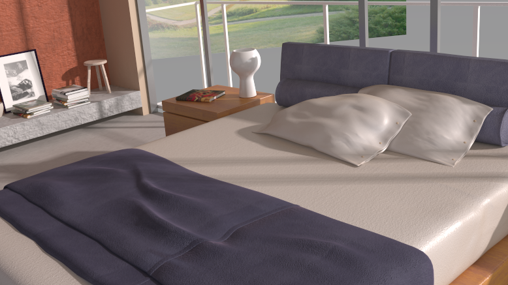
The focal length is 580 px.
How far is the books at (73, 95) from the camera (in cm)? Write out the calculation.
Edge pixels: (52, 95), (89, 93)
Real span ≈ 36.7 cm
Span in pixels = sqrt((89 - 52)^2 + (95 - 93)^2) = 37 px
Depth = focal length * real span / span in pixels = 580 * 36.7 / 37 = 575.3 cm
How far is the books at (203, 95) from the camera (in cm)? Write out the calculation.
Edge pixels: (178, 95), (223, 95)
Real span ≈ 33.2 cm
Span in pixels = 223 - 178 = 45 px
Depth = focal length * real span / span in pixels = 580 * 33.2 / 45 = 427.9 cm
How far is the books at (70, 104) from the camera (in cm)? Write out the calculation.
Edge pixels: (53, 103), (89, 103)
Real span ≈ 35.3 cm
Span in pixels = 89 - 53 = 36 px
Depth = focal length * real span / span in pixels = 580 * 35.3 / 36 = 568.7 cm
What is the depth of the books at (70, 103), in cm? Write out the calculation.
Edge pixels: (54, 102), (89, 100)
Real span ≈ 35.0 cm
Span in pixels = sqrt((89 - 54)^2 + (102 - 100)^2) = 35 px
Depth = focal length * real span / span in pixels = 580 * 35.0 / 35 = 580.0 cm
